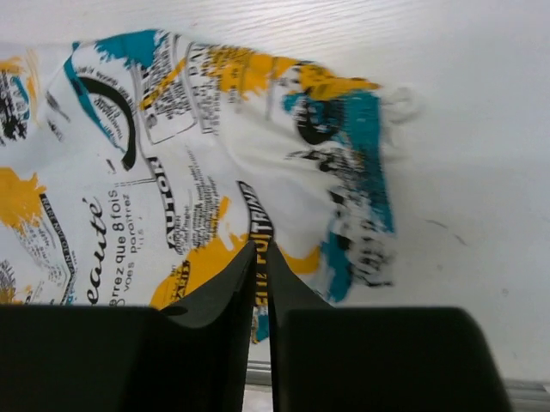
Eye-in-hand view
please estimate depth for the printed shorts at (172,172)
The camera is 24.1 cm from the printed shorts at (172,172).
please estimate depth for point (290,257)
The camera is 21.0 cm from point (290,257).
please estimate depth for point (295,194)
The camera is 20.0 cm from point (295,194).
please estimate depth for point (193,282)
The camera is 24.4 cm from point (193,282).
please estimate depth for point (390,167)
The camera is 24.1 cm from point (390,167).
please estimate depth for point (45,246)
The camera is 29.8 cm from point (45,246).
